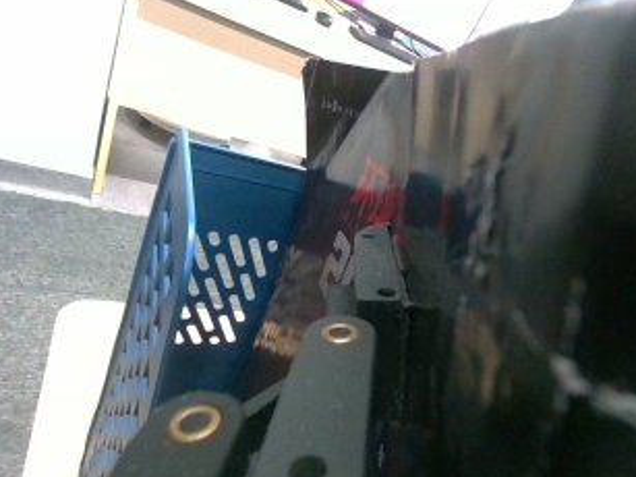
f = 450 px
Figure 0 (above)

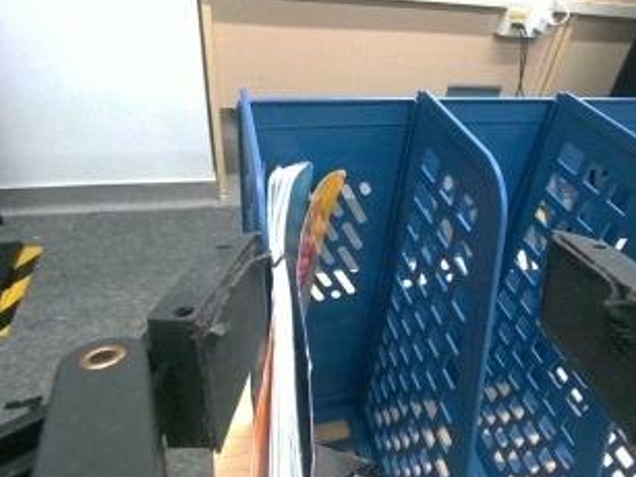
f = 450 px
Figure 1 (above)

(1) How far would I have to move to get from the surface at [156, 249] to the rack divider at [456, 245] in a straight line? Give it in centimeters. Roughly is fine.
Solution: approximately 139 centimeters
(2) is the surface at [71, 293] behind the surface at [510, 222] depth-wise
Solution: yes
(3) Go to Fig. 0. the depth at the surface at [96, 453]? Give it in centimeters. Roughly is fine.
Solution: approximately 27 centimeters
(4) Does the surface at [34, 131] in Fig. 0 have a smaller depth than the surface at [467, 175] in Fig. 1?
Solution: no
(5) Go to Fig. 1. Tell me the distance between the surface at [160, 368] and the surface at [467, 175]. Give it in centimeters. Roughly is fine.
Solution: approximately 14 centimeters
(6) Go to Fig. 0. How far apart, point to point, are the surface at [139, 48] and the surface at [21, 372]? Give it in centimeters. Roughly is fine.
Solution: approximately 90 centimeters
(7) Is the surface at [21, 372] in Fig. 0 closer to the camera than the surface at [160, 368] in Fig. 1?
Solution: no
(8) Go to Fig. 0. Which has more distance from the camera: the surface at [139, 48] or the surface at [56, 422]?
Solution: the surface at [139, 48]
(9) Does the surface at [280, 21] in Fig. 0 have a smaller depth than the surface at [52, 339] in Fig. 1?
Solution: no
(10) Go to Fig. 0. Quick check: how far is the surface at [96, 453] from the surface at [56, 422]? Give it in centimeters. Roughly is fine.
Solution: approximately 11 centimeters
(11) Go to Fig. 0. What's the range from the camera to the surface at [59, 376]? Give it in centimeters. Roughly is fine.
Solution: approximately 38 centimeters
